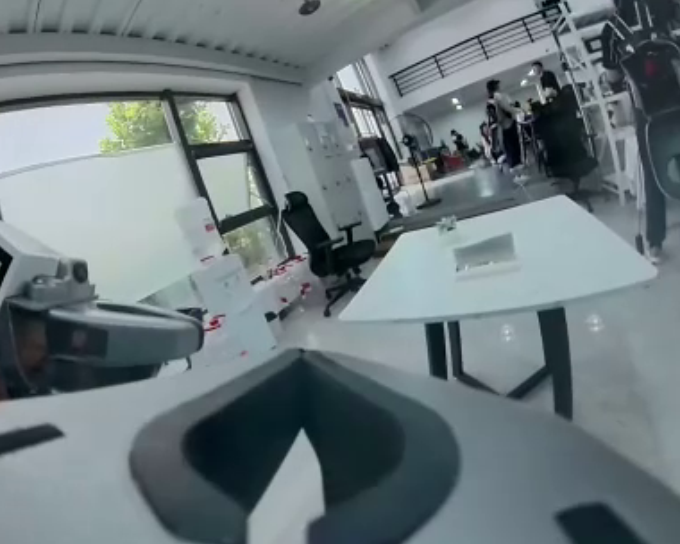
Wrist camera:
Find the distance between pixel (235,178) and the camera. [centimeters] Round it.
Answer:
276
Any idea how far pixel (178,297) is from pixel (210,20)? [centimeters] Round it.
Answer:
256
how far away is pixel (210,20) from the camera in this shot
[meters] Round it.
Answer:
1.53
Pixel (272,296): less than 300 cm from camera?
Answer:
Yes
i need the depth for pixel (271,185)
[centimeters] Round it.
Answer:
302
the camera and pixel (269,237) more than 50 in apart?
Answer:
Yes
